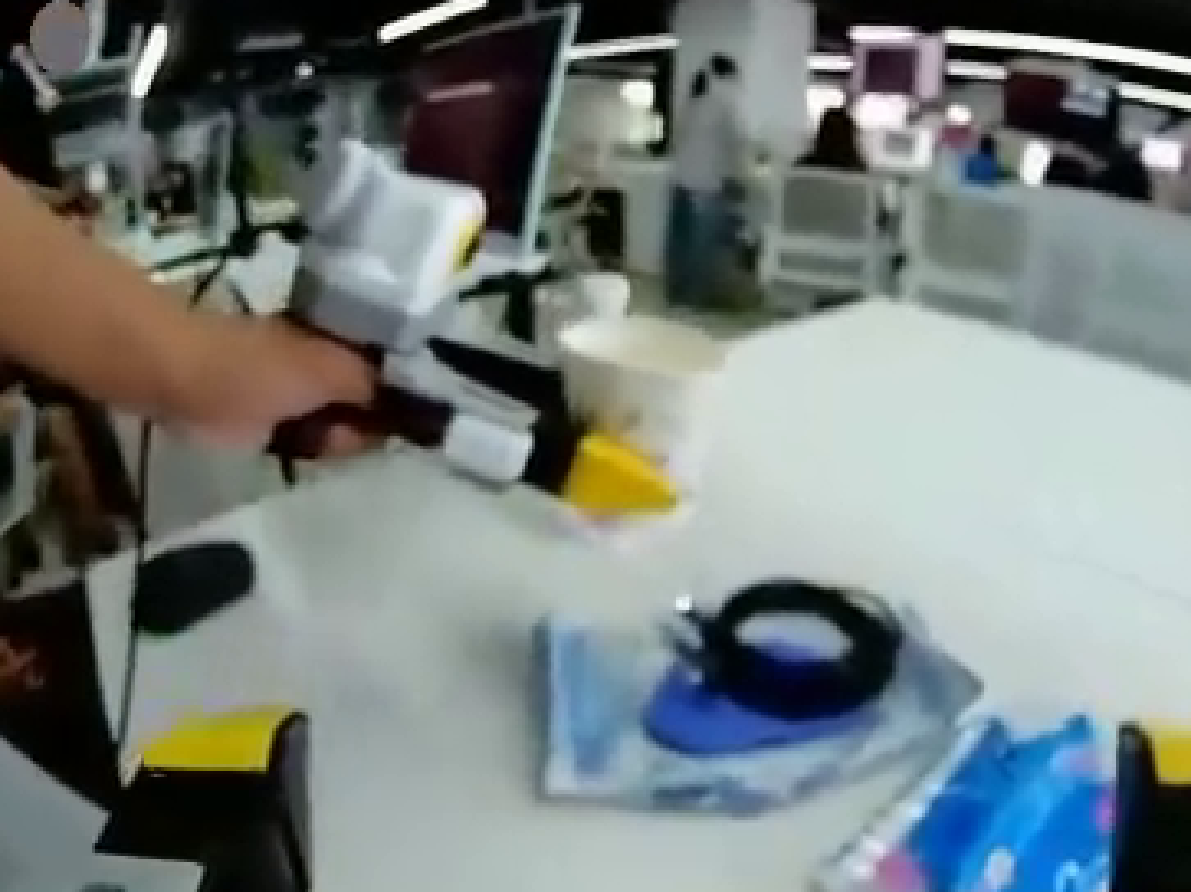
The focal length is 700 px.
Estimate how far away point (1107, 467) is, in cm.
59.9
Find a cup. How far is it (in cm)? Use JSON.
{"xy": [644, 375], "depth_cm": 27.4}
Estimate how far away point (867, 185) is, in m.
2.670
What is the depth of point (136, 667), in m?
0.300
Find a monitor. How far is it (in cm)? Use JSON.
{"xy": [483, 83], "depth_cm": 64.3}
